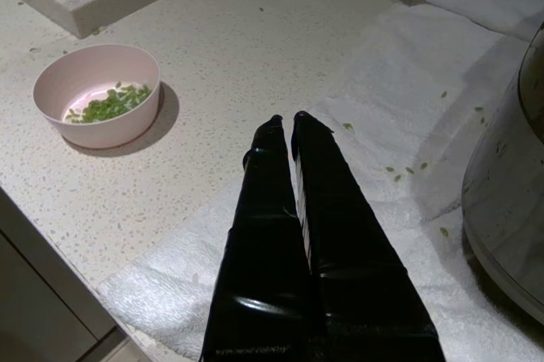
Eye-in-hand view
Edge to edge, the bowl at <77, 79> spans 119 mm.
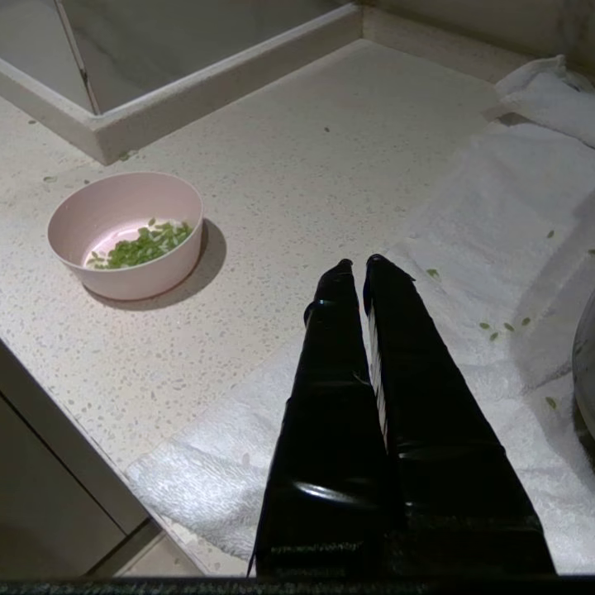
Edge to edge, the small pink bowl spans 120 mm.
